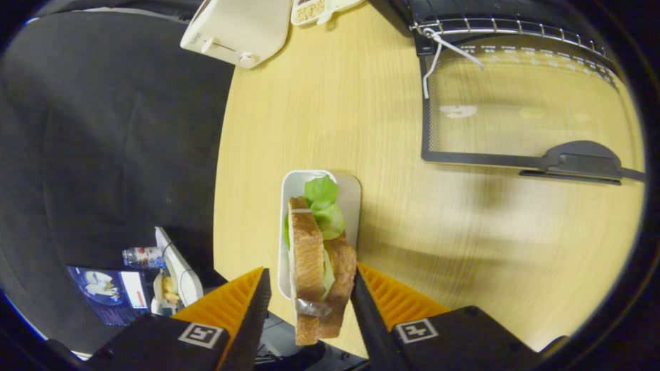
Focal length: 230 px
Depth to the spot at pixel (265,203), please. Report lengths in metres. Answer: 0.34 metres
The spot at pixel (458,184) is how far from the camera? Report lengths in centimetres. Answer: 18 centimetres
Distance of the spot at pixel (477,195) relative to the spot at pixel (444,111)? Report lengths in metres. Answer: 0.09 metres
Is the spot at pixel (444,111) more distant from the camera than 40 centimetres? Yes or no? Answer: no
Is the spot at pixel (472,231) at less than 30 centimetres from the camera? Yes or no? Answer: yes
